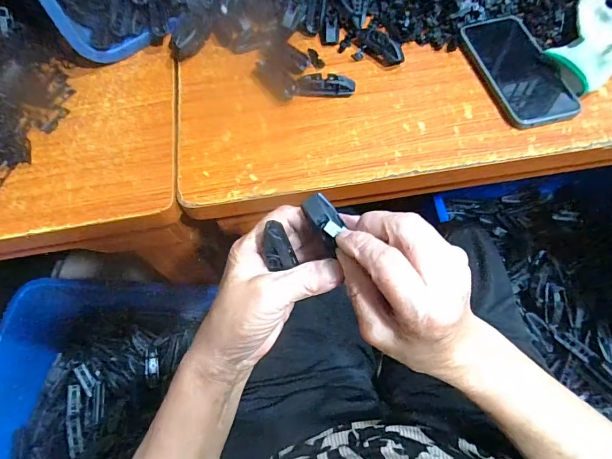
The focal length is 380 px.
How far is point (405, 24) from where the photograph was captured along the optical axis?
0.496 metres

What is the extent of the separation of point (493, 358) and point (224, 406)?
20.7cm

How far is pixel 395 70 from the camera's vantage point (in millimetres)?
478

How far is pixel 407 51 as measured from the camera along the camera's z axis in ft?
1.622

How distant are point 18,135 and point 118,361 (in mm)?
456

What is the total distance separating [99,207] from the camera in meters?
0.415

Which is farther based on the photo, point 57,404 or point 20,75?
point 57,404

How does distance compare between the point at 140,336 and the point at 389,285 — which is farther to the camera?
the point at 140,336

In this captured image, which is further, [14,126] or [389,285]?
[14,126]

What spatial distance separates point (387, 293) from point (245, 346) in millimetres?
114

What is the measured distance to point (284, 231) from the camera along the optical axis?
29.2cm

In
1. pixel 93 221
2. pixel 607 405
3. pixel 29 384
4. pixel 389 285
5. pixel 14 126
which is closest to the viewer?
pixel 389 285

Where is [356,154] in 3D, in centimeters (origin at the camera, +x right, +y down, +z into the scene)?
(5.5, -8.2, 42.1)

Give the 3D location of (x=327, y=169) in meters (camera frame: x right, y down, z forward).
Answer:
(0.023, -0.064, 0.414)

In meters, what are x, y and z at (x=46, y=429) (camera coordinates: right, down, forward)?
(-0.478, 0.369, 0.709)

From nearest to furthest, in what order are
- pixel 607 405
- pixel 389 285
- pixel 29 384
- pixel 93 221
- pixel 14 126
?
pixel 389 285 < pixel 93 221 < pixel 14 126 < pixel 607 405 < pixel 29 384

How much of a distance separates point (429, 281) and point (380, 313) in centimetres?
4.1

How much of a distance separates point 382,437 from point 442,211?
0.499 meters

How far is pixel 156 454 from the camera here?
0.281 meters

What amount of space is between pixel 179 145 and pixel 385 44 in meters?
0.280

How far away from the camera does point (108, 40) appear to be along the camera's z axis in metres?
0.488

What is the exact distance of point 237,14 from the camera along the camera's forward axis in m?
0.515

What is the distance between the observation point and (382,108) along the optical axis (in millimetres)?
454
